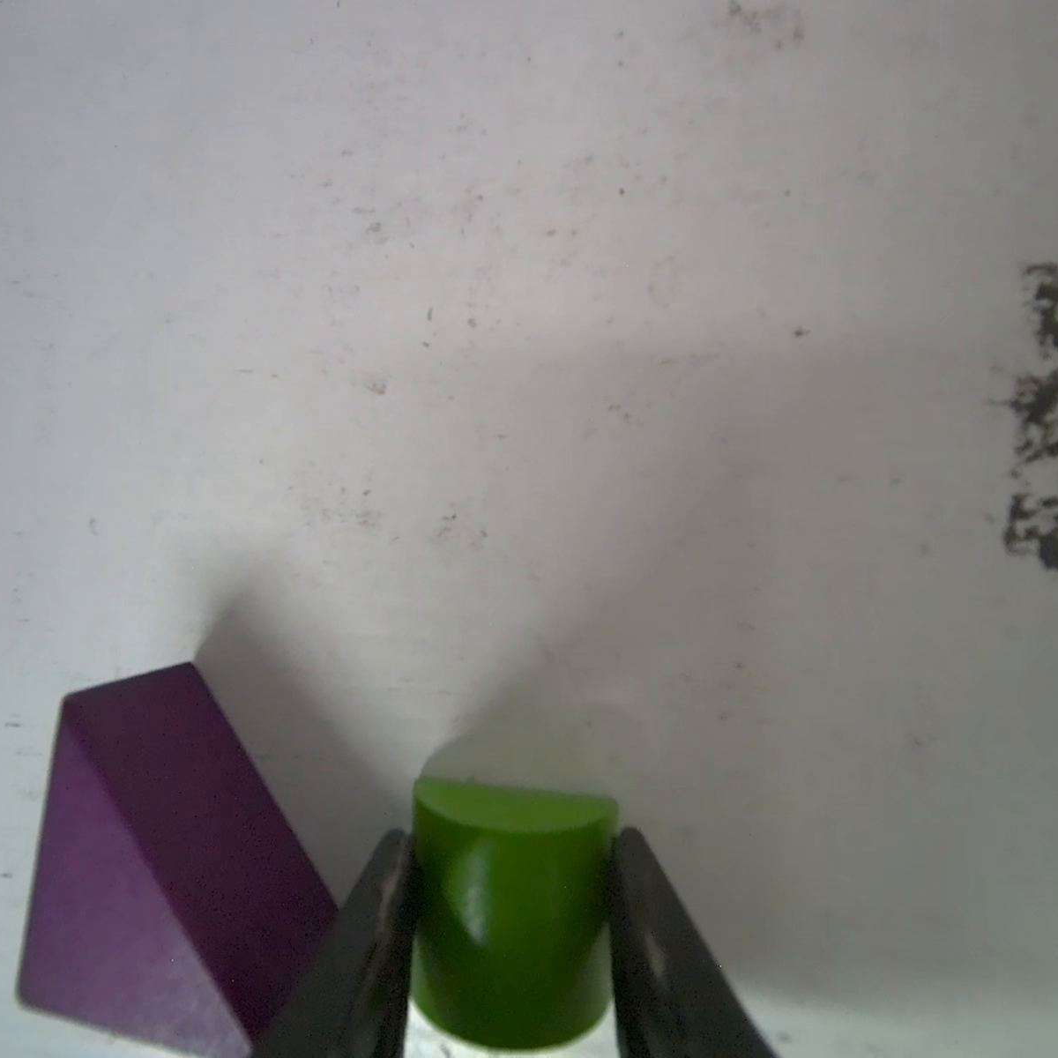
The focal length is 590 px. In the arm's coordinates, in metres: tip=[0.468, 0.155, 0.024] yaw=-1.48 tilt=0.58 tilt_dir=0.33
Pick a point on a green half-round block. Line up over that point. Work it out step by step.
Green half-round block: at (510, 934)
Spot straight below the gripper: (515, 863)
Gap right in the picture ≈ 0.002 m
Gap up in the picture ≈ -0.005 m
Picture right, in the arm's axes = (cos(yaw), sin(yaw)) = (cos(-1.48), sin(-1.48)) = (0.091, -0.996)
Picture up, in the arm's axes = (-sin(yaw), cos(yaw)) = (0.996, 0.091)
Move = gap right × picture right + gap up × picture up = 0.002 × (0.091, -0.996) + (-0.005) × (0.996, 0.091) = (-0.005, -0.002) m
New position = tip + move = (0.468, 0.155) + (-0.005, -0.002) = (0.463, 0.153) m
Length of the move = √((-0.005)² + (-0.002)²) = 0.005 m
Already lined up (within 0.02 m)? 0.005 < 0.02, so yes
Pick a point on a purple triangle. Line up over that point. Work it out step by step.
Purple triangle: at (153, 869)
Spot straight below the gripper: (515, 863)
Gap right in the picture ≈ -0.049 m
Gap up in the picture ≈ 0.003 m
Picture right, in the arm's axes = (cos(yaw), sin(yaw)) = (cos(-1.48), sin(-1.48)) = (0.091, -0.996)
Picture up, in the arm's axes = (-sin(yaw), cos(yaw)) = (0.996, 0.091)
Move = gap right × picture right + gap up × picture up = -0.049 × (0.091, -0.996) + 0.003 × (0.996, 0.091) = (-0.001, 0.049) m
New position = tip + move = (0.468, 0.155) + (-0.001, 0.049) = (0.467, 0.204) m
Length of the move = √((-0.001)² + 0.049²) = 0.049 m
Already lined up (within 0.02 m)? 0.049 ≥ 0.02, so no
